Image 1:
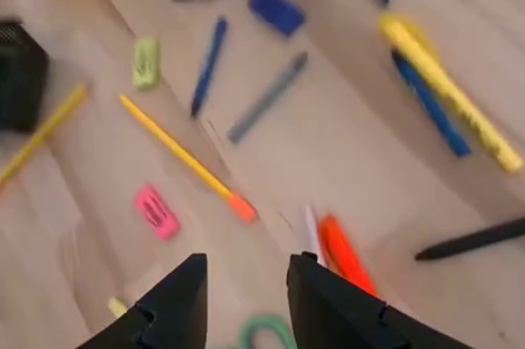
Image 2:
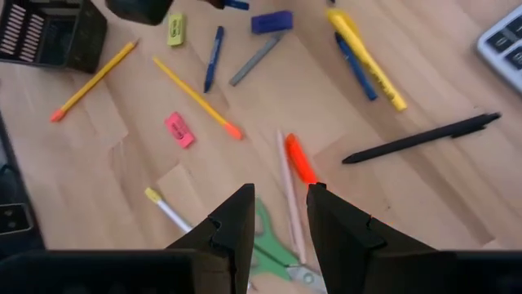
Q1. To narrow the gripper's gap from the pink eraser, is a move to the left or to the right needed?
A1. Left

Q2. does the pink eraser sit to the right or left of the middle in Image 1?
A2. Left

